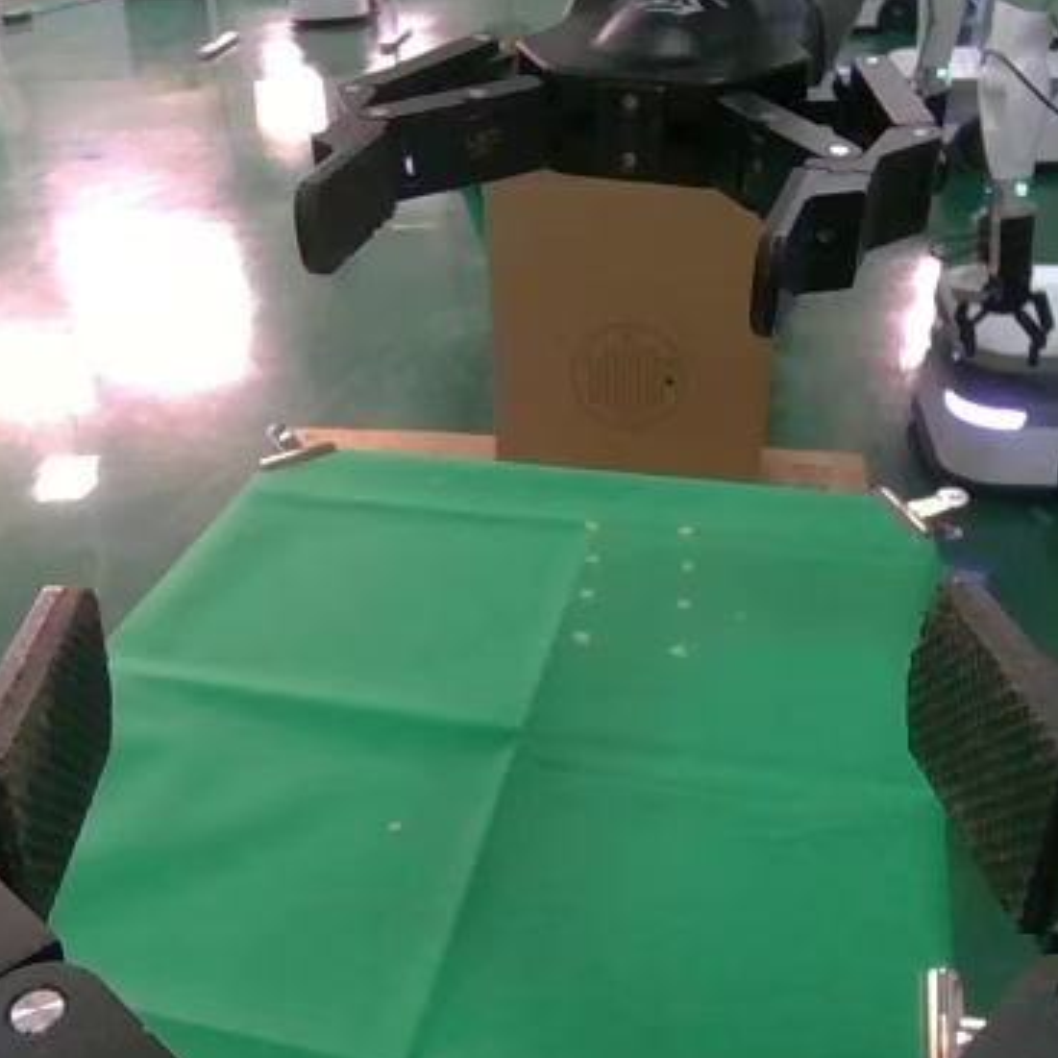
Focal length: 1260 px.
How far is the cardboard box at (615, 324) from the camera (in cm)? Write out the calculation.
Actual span: about 39.7 cm
Opposite edges: (493, 315), (755, 335)
Span in pixels = sqrt((755 - 493)^2 + (335 - 315)^2) = 263 px
Distance = focal length * actual span / span in pixels = 1260 * 39.7 / 263 = 190.2 cm
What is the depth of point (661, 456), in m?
2.030
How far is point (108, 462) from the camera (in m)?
2.992
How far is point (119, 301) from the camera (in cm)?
382.4
